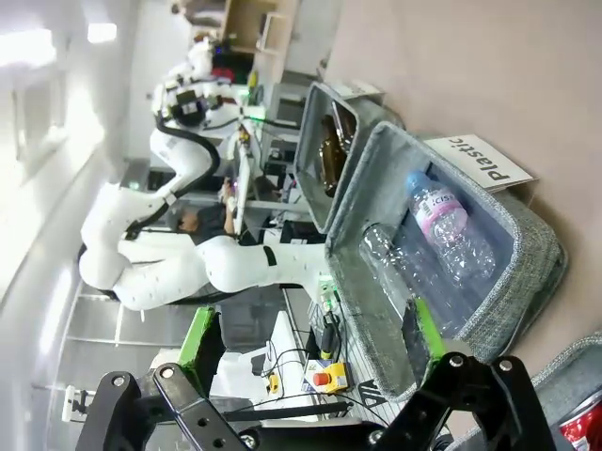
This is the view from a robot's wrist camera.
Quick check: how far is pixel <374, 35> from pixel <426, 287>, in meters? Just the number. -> 0.49
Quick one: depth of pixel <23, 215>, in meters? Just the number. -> 2.07
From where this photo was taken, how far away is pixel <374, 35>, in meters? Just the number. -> 0.59
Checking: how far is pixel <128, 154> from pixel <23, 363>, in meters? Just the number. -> 3.56
